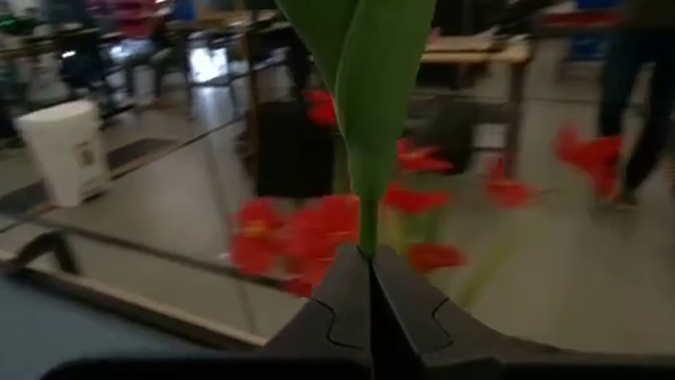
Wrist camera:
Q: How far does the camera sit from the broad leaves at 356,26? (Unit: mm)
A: 77
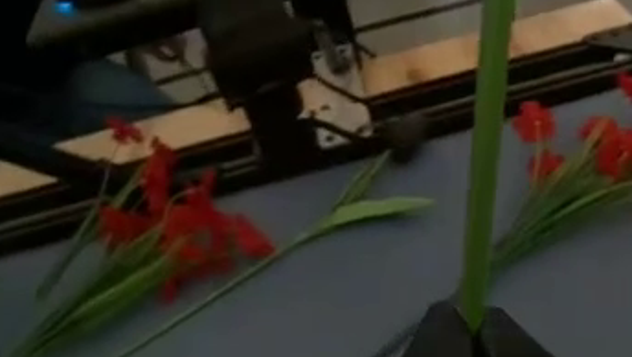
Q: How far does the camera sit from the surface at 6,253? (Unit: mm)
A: 612
